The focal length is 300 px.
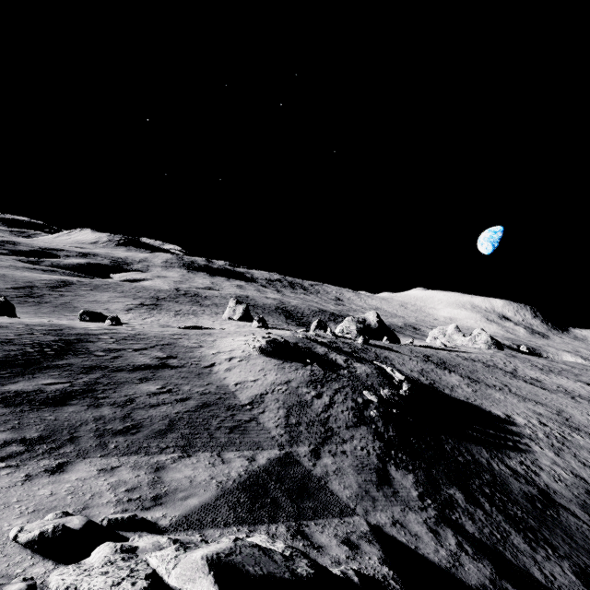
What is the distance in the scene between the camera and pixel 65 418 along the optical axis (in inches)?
358

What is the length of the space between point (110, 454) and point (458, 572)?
943cm

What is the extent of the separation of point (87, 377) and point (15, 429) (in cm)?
496

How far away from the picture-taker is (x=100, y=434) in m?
8.79

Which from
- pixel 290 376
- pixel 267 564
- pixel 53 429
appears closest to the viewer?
pixel 267 564

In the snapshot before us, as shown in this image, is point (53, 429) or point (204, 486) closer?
point (204, 486)

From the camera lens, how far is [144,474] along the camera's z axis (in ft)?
23.6

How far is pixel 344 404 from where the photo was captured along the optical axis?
57.8 feet

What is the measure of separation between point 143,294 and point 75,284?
45.9 ft

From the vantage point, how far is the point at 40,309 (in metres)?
45.5

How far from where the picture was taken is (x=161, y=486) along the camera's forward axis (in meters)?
6.70

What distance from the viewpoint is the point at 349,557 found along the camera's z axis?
568 cm

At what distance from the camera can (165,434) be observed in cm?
980

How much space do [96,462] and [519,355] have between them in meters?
98.5

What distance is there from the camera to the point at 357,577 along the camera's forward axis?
4652 mm

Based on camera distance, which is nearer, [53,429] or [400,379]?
[53,429]

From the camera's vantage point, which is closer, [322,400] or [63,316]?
[322,400]

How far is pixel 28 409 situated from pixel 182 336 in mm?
16608

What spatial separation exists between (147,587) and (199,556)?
0.51 metres

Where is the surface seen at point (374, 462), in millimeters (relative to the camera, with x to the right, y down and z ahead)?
(3465, 7272, 12820)

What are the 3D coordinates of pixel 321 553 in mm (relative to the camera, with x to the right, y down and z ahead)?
(497, 4890, 5578)

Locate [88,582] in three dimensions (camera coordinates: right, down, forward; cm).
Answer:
(-209, 289, 297)

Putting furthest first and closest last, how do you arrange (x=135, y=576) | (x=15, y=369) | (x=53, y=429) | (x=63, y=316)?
(x=63, y=316) > (x=15, y=369) > (x=53, y=429) > (x=135, y=576)
